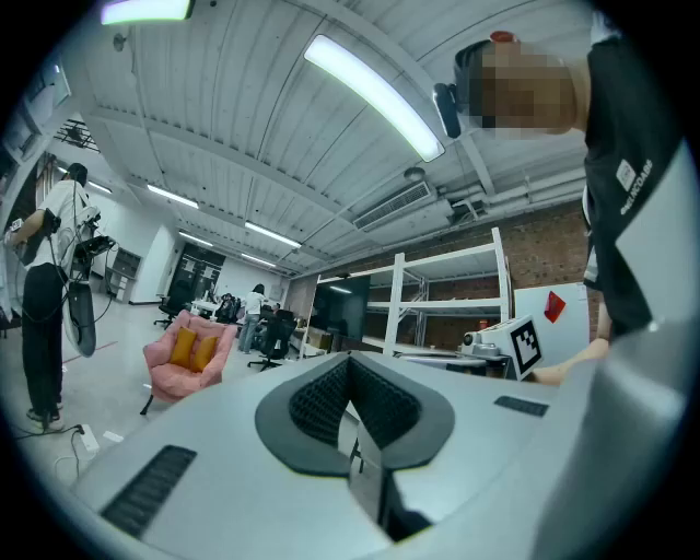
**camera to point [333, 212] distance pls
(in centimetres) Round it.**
roughly 240 cm

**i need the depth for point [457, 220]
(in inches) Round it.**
roughly 73 in

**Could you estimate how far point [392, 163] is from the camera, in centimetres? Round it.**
roughly 165 cm

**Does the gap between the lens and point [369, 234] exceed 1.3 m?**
yes

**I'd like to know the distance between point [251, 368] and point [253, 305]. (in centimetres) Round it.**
roughly 135 cm

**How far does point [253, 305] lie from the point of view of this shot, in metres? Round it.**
roughly 3.25 m

